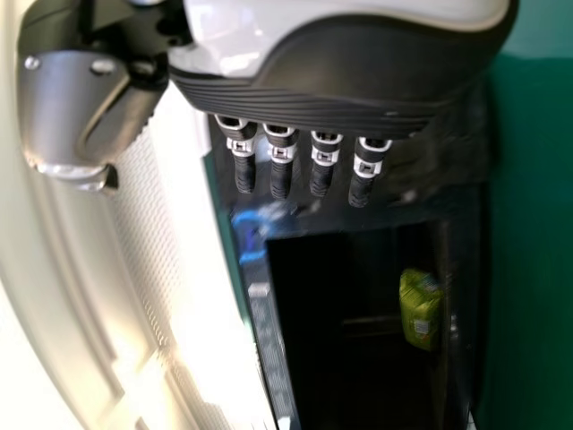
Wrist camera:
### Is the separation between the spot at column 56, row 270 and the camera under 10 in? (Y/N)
N

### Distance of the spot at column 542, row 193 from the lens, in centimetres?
The camera sees the spot at column 542, row 193 at a depth of 19.9 cm.

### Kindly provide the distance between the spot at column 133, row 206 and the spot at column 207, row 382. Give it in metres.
The Euclidean distance from the spot at column 133, row 206 to the spot at column 207, row 382 measures 0.473 m.

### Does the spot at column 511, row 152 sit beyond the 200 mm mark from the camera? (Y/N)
Y

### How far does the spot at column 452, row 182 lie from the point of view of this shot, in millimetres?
Looking through the camera, the spot at column 452, row 182 is about 276 mm away.

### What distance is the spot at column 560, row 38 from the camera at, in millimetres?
From where the picture was taken, the spot at column 560, row 38 is about 144 mm away.

